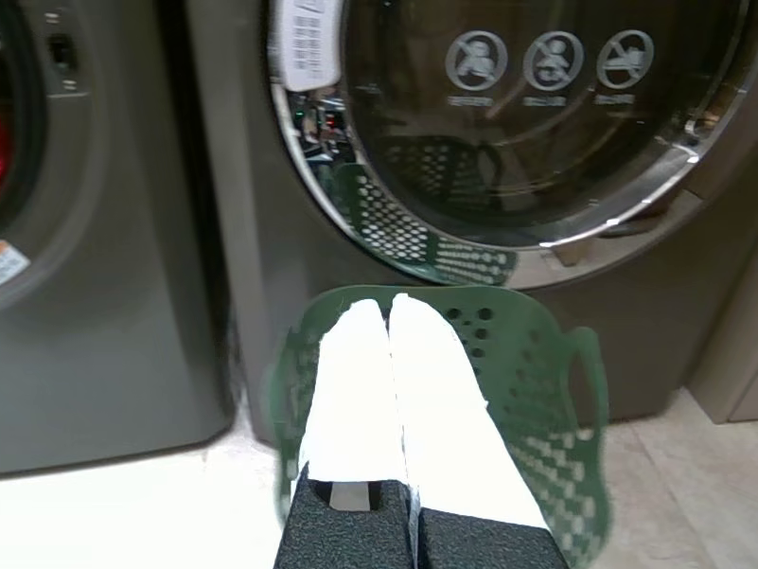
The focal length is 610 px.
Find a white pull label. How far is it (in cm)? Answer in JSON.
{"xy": [319, 29], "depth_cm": 53.6}
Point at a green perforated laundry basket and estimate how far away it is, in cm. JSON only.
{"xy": [525, 353], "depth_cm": 72.5}
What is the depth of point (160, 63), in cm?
59.5
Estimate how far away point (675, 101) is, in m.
0.625
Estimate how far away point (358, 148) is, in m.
0.607
